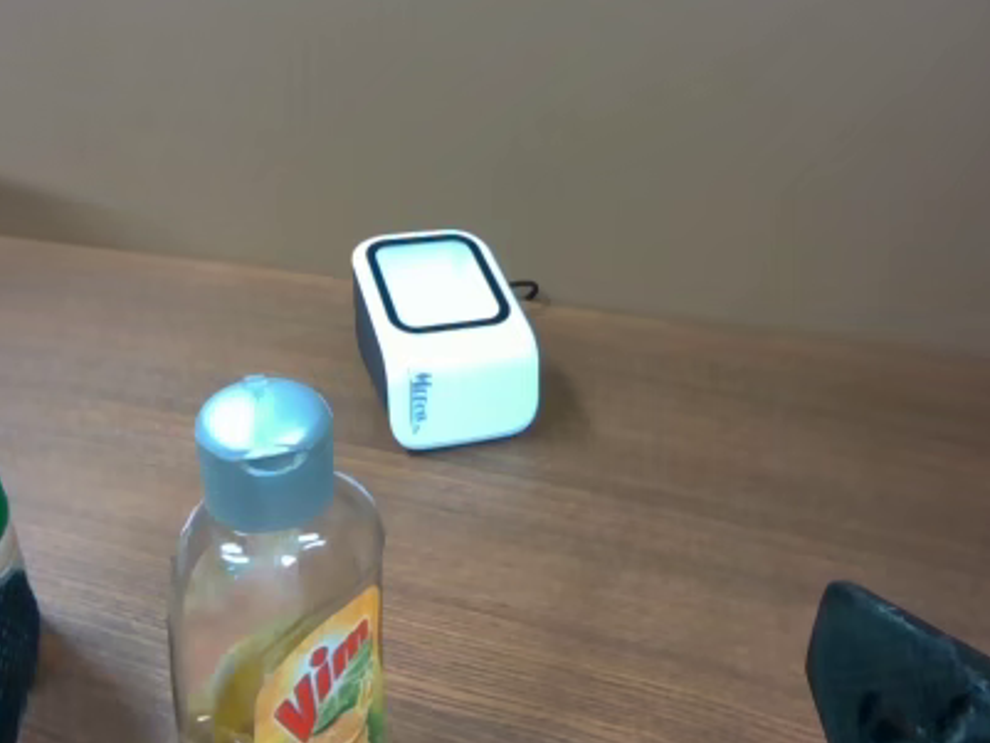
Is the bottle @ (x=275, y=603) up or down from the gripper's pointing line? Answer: down
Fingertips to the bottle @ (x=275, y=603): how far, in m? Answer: 0.101 m
